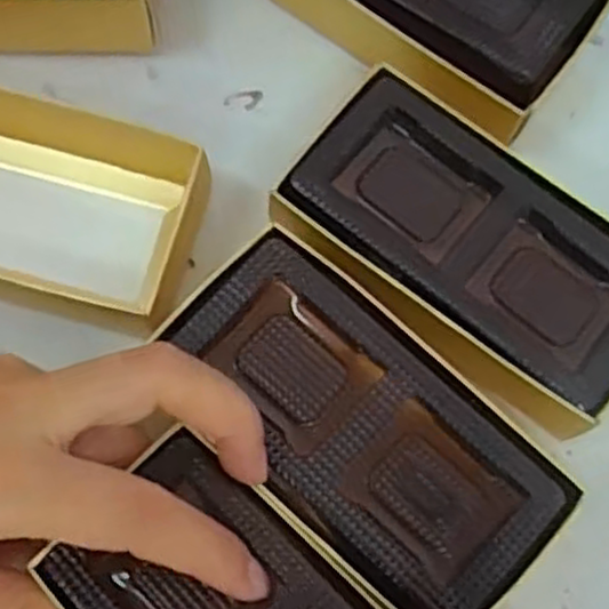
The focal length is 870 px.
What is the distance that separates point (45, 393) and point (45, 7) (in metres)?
0.14

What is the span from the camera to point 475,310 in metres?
0.25

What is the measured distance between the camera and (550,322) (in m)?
0.25

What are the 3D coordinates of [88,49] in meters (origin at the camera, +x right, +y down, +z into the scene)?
(-0.073, -0.085, 0.301)

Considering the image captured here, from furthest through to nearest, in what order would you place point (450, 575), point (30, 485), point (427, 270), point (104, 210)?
point (104, 210), point (427, 270), point (450, 575), point (30, 485)

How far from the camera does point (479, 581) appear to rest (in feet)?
0.73

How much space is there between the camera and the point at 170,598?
8.45 inches

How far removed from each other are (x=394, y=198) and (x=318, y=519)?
0.318ft

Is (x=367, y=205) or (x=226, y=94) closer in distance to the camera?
(x=367, y=205)

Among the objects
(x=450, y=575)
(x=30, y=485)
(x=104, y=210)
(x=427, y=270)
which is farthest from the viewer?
(x=104, y=210)

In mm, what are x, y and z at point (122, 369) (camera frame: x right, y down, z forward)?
(-43, 16, 208)

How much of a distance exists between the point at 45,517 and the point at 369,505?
3.40 inches

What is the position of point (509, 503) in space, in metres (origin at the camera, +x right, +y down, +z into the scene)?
(0.055, 0.054, 0.230)

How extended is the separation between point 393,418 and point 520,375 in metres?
0.04

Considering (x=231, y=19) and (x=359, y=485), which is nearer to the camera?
(x=359, y=485)

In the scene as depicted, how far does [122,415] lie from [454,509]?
0.09 meters

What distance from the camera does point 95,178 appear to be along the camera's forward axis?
287 millimetres

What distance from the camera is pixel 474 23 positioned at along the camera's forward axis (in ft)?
0.90

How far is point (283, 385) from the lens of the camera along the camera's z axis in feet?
0.80

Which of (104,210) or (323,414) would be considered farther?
(104,210)

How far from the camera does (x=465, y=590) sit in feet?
0.73

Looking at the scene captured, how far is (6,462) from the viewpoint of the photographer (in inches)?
7.71
